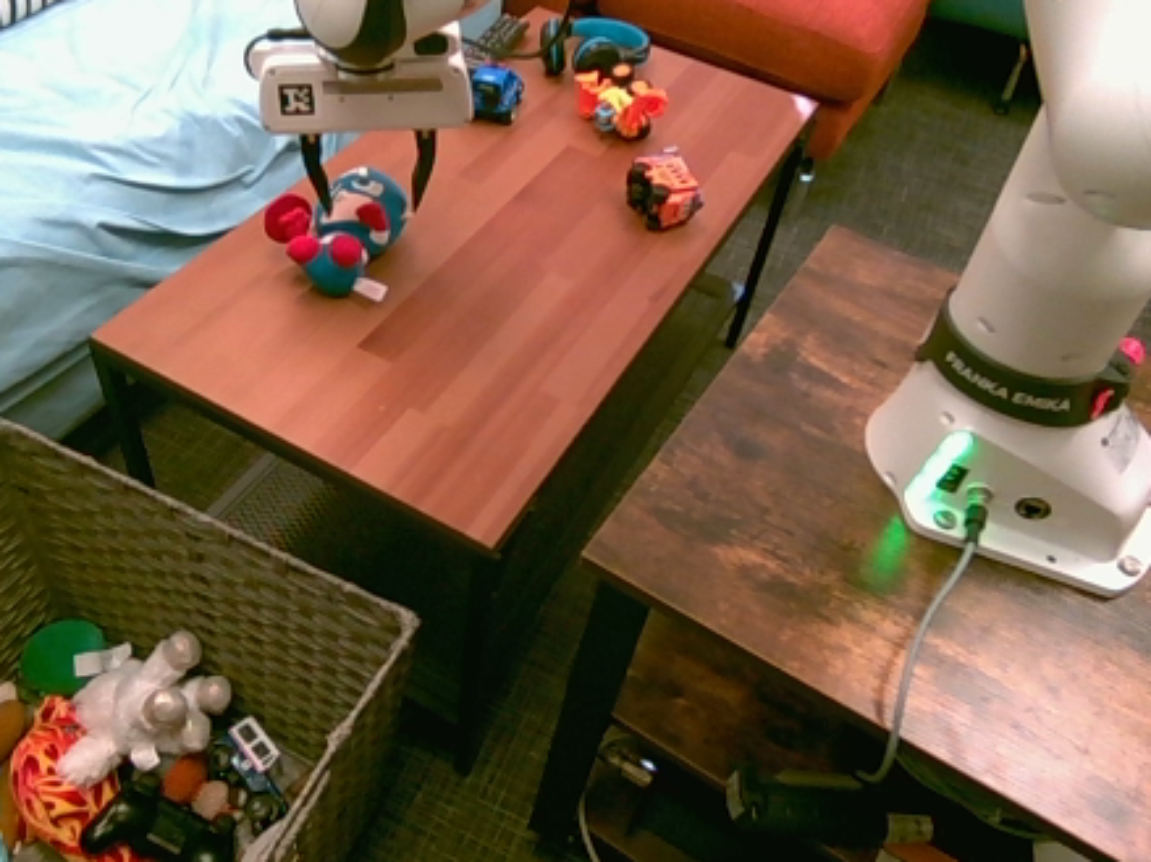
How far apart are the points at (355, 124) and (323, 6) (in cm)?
21.9
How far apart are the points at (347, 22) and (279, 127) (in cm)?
23.3
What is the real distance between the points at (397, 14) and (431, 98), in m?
0.21
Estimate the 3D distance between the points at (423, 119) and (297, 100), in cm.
11.7
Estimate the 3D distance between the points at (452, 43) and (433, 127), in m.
0.09
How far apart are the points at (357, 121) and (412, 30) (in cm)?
20.5
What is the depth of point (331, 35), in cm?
76.5
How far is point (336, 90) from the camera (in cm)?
94.8
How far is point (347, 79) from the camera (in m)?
0.93
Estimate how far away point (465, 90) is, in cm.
95.4
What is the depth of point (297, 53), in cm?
93.1
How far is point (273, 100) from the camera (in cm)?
94.6
